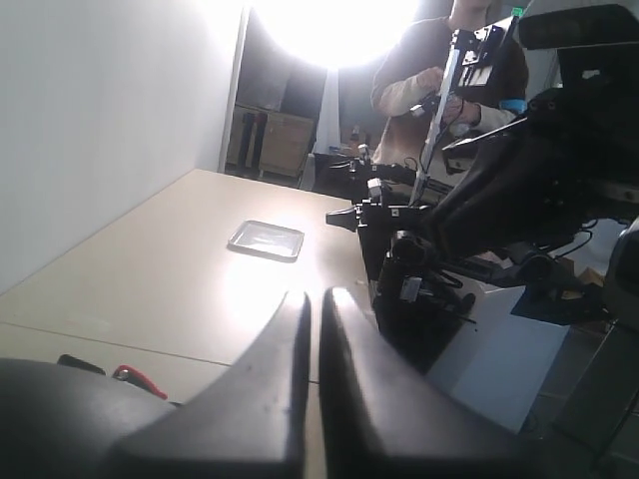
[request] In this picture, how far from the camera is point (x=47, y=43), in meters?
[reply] 0.712m.
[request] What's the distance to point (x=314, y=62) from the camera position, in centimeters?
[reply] 326.4cm.
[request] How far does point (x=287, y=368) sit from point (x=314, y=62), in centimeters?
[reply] 335.6cm.
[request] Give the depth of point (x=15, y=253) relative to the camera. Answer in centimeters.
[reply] 76.6cm.
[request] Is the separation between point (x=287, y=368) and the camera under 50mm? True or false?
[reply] False.
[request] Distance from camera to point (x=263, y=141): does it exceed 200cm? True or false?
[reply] True.
